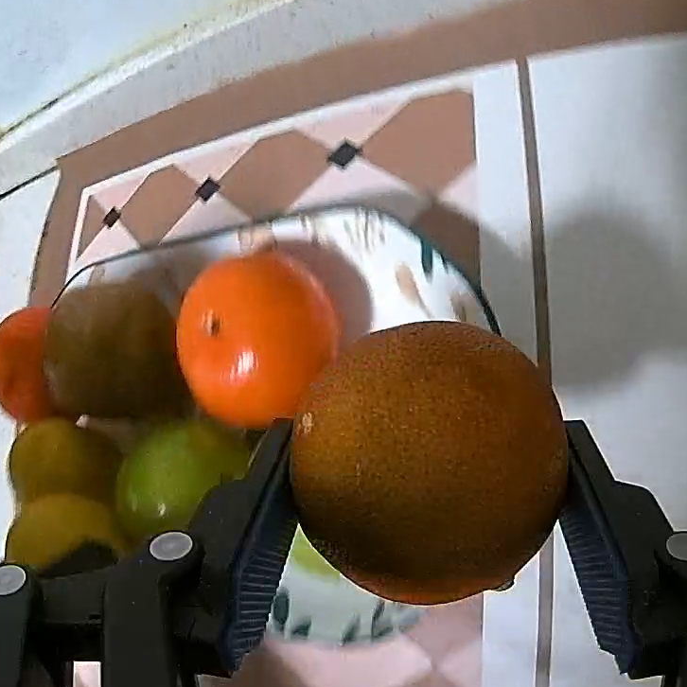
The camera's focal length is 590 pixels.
Kindly provide the distance between the yellow-brown fruit at [428, 470] and the lemon at [49, 526].
[a] 308 millimeters [b] 1000 millimeters [c] 555 millimeters [d] 171 millimeters
[d] 171 millimeters
the yellow-brown fruit at [428, 470], width
[a] 71 millimeters [b] 34 millimeters [c] 104 millimeters [d] 49 millimeters
[d] 49 millimeters
The lemon at [49, 526] is how far from the camera?
[a] 170 millimeters [b] 447 millimeters [c] 276 millimeters [d] 105 millimeters
[a] 170 millimeters
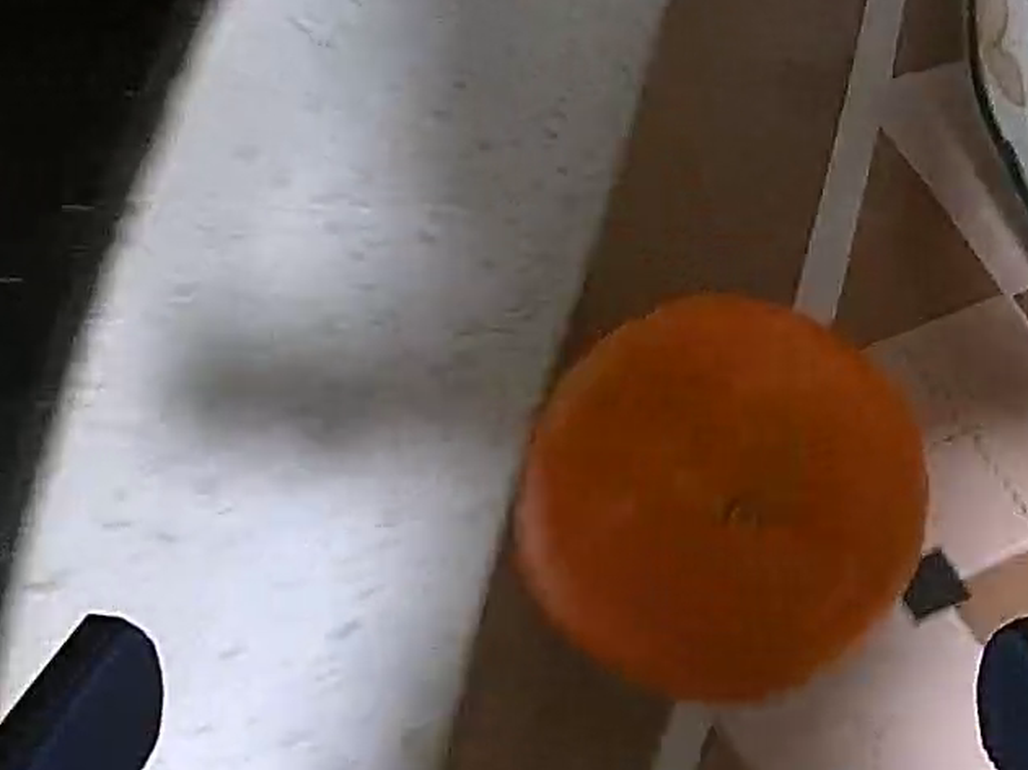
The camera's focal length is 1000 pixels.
the orange at [724, 485], width
[a] 60 millimeters [b] 13 millimeters [c] 28 millimeters
[a] 60 millimeters
The orange at [724, 485] is how far from the camera?
[a] 308 millimeters [b] 203 millimeters [c] 468 millimeters [d] 134 millimeters
[d] 134 millimeters
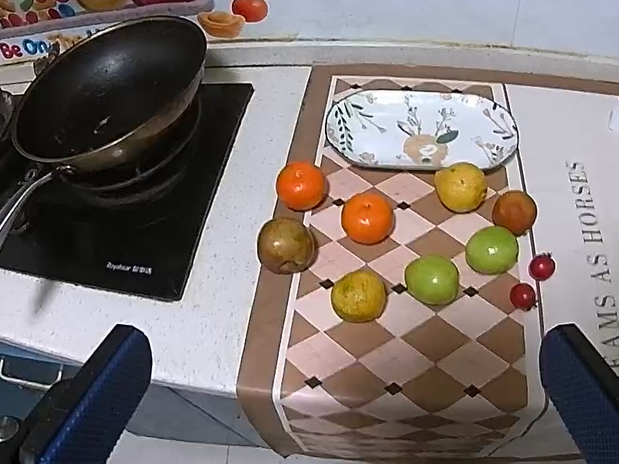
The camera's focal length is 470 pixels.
The floral plate is how far from the camera?
[a] 2669 millimeters [b] 349 millimeters [c] 687 millimeters [d] 1354 millimeters
[c] 687 millimeters
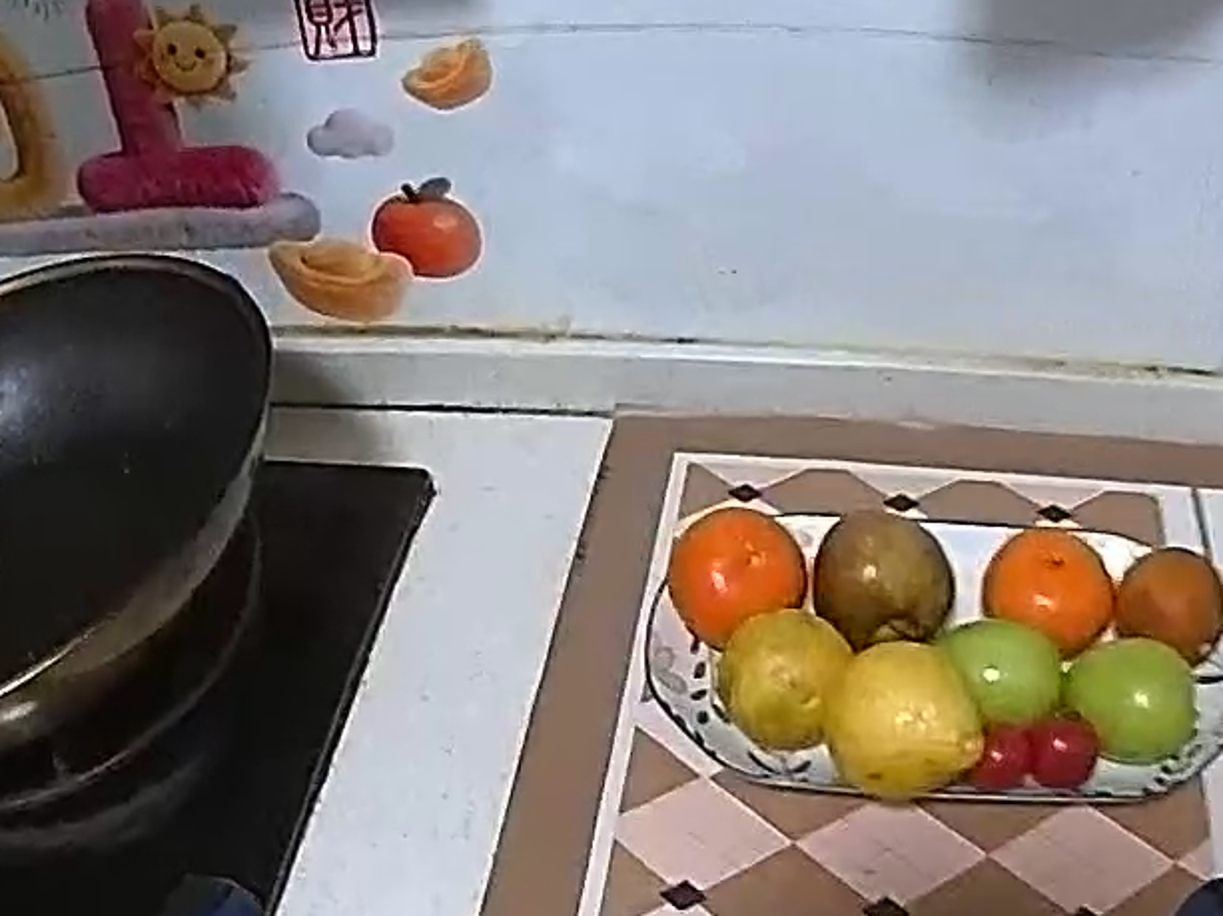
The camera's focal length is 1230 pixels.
The oval plate is how far from the camera?
[a] 836 millimeters [b] 554 millimeters [c] 244 millimeters [d] 368 millimeters
[b] 554 millimeters
